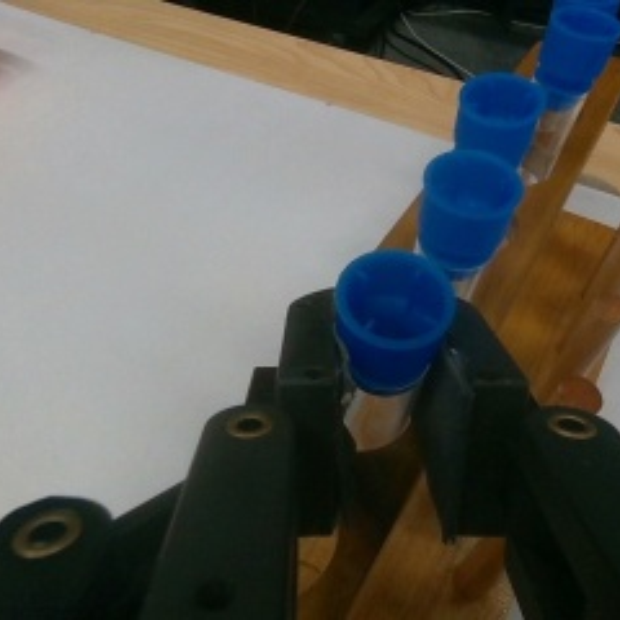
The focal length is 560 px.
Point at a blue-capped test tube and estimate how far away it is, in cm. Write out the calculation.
Location: (474, 189)
Endpoints: (422, 204), (506, 239)
Size in the image = sqrt((506 - 422)^2 + (239 - 204)^2) = 91 px
Physical size: about 1.3 cm
Depth = focal length * physical size / size in the image = 560 * 1.3 / 91 = 8.0 cm
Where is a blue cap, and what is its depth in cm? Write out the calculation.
Location: (393, 290)
Endpoints: (337, 322), (450, 322)
Size in the image = 450 - 337 = 113 px
Physical size: about 1.5 cm
Depth = focal length * physical size / size in the image = 560 * 1.5 / 113 = 7.4 cm
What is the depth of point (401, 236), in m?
0.136
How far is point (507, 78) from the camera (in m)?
0.090
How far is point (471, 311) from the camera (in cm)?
9.1
